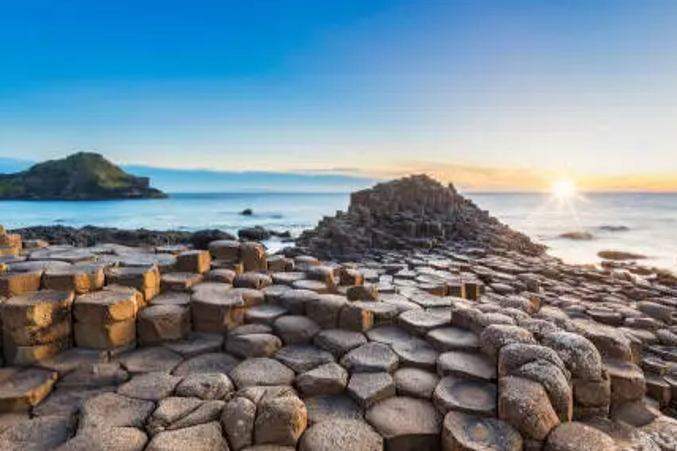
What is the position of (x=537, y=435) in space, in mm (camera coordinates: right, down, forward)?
(1344, 1444, 3019)

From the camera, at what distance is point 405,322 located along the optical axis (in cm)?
456

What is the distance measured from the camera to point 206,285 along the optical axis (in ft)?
16.5

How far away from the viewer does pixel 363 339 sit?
14.0 feet

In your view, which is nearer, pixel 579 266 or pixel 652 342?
pixel 652 342

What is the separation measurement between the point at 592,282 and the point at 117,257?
481 inches

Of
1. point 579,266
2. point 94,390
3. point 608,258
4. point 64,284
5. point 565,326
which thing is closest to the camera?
point 94,390

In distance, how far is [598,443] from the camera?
9.67ft

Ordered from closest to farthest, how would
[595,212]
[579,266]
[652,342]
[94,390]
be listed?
[94,390], [652,342], [579,266], [595,212]

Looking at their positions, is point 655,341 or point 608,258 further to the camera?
point 608,258

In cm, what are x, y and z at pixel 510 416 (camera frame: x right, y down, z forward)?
(119, 135, 307)

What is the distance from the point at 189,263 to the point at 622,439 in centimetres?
476

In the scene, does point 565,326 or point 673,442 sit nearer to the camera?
point 673,442

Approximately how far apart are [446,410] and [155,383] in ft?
7.59

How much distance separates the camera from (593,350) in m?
3.85

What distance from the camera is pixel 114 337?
3.91 metres

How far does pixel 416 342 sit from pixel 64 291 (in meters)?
3.57

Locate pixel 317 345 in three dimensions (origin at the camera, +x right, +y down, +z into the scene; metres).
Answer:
(-0.23, 1.21, 4.23)

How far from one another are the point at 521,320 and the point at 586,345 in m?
0.77

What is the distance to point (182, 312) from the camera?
425cm

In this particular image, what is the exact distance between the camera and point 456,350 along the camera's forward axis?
4.05 metres

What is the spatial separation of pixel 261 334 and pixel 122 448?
1.77m

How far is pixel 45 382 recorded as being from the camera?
10.8 ft
